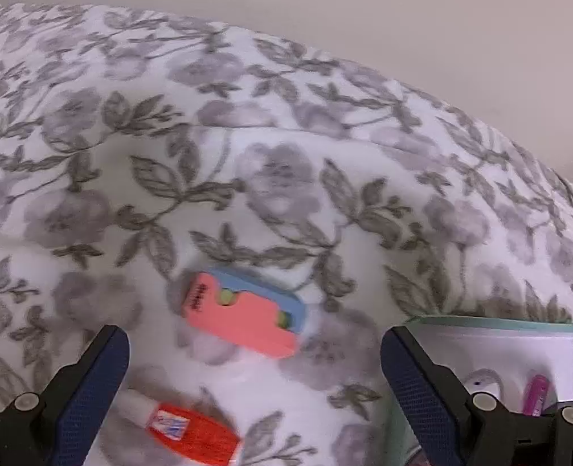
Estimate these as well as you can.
- What's the range from the camera to the spot at (196, 39)?
[A] 0.336 m
[B] 0.718 m
[C] 1.537 m
- A
- Taking depth into account, what's the distance between the spot at (196, 39) and the spot at (51, 168)?
[A] 0.210 m
[B] 0.392 m
- A
- How far back is the spot at (113, 126) relative to the spot at (70, 229), as seen by the camera?
[A] 0.010 m
[B] 0.046 m
[C] 0.021 m
[D] 0.004 m
- B
- Calculate the distance from the spot at (70, 229) to the spot at (315, 311).
[A] 0.187 m
[B] 0.098 m
- A
- How far is it from the spot at (113, 126) over to the spot at (321, 100)?
[A] 0.192 m
[B] 0.421 m
[C] 0.285 m
- A
- What is the distance between the camera and the spot at (315, 311)?
[A] 0.499 m
[B] 1.091 m
[C] 0.228 m
- C
- please estimate depth for the spot at (407, 194)
[A] 0.171 m
[B] 0.282 m
- B
